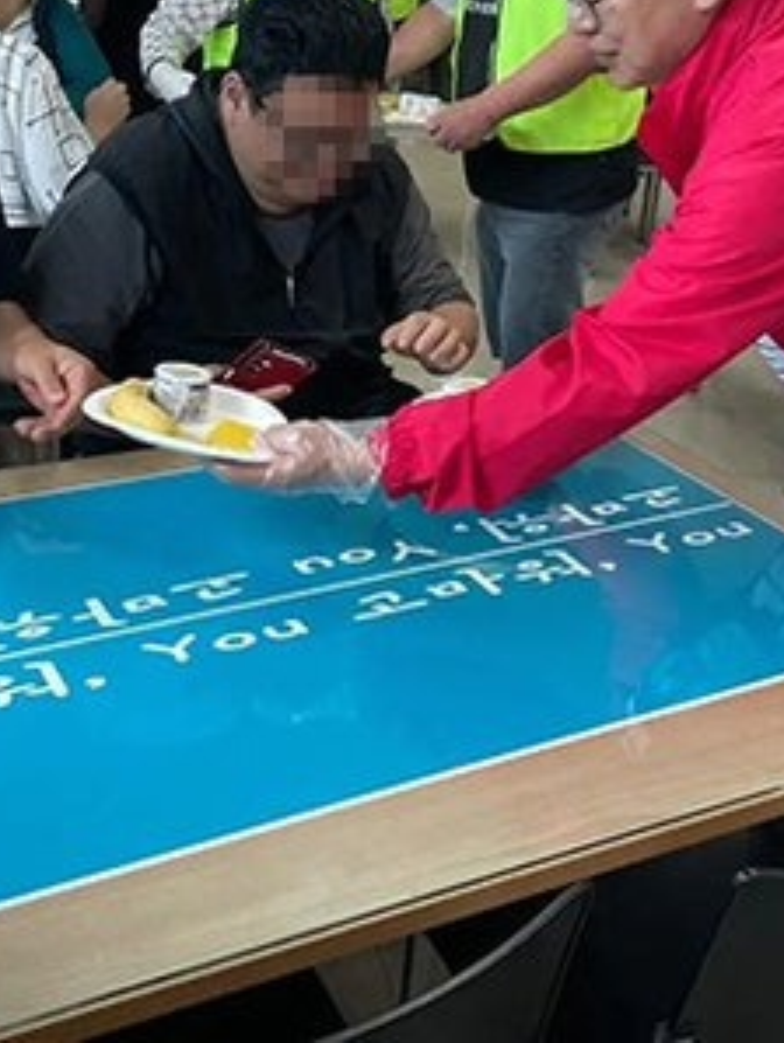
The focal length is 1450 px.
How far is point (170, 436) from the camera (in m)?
1.48
